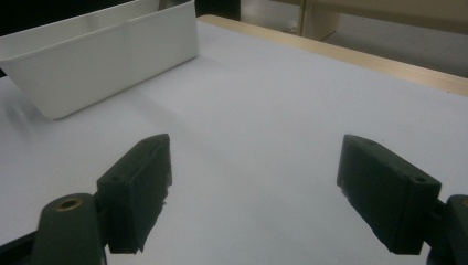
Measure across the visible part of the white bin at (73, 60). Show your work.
Actual size ≈ 25.3 cm
Edge pixels: (14, 81), (195, 32)
Size in pixels = sqrt((195 - 14)^2 + (81 - 32)^2) = 188 px
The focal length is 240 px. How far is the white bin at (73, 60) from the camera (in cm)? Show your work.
Distance from the camera = focal length * actual size / size in pixels = 240 * 25.3 / 188 = 32.3 cm
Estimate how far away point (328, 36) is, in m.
2.07
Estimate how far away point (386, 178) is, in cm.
7.2
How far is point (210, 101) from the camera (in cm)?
33.6
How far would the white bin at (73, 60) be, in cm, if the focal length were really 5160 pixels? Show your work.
Distance from the camera = focal length * actual size / size in pixels = 5160 * 25.3 / 188 = 694.4 cm
